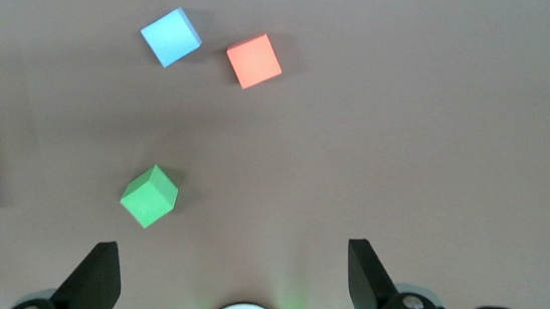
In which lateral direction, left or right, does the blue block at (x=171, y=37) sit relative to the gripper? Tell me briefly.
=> Looks like left.
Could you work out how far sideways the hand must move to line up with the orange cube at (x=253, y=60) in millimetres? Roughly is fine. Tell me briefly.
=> Should be 6 mm right.
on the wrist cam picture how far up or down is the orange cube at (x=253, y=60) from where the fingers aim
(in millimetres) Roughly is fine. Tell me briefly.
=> The orange cube at (x=253, y=60) is 77 mm up.
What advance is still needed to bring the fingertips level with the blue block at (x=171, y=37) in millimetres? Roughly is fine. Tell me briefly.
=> I'd say 398 mm.
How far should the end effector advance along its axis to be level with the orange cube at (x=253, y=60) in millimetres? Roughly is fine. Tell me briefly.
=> Roughly 409 mm ahead of the tips.
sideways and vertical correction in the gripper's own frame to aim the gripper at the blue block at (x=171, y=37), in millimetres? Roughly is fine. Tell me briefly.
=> You'd move 109 mm left and 109 mm up.
